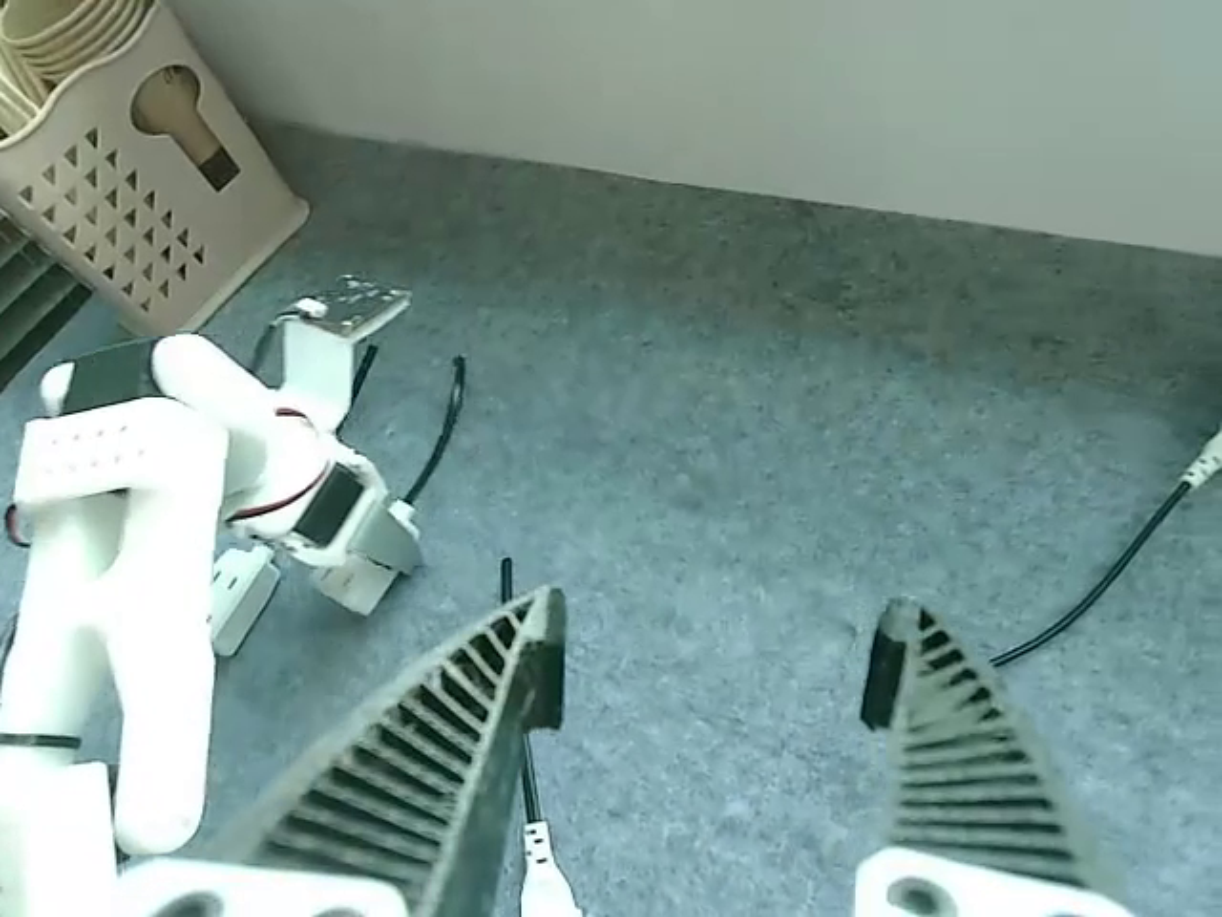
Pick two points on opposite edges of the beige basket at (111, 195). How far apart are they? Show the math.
Physical size: about 15.8 cm
Edge pixels: (62, 85), (248, 277)
Size in pixels = sqrt((248 - 62)^2 + (277 - 85)^2) = 267 px
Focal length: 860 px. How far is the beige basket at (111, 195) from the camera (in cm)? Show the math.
Depth = focal length * physical size / size in pixels = 860 * 15.8 / 267 = 50.9 cm
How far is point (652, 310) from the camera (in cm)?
48.9
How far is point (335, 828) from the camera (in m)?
0.083
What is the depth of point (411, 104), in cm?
58.4
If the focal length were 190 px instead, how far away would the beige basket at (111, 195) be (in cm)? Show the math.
Depth = focal length * physical size / size in pixels = 190 * 15.8 / 267 = 11.2 cm
